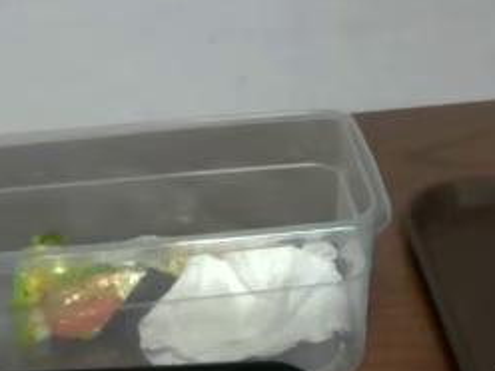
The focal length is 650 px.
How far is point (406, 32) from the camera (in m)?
0.59
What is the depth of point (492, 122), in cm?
58.6
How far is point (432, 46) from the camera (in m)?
0.60
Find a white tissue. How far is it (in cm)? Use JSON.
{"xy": [254, 302], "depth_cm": 29.2}
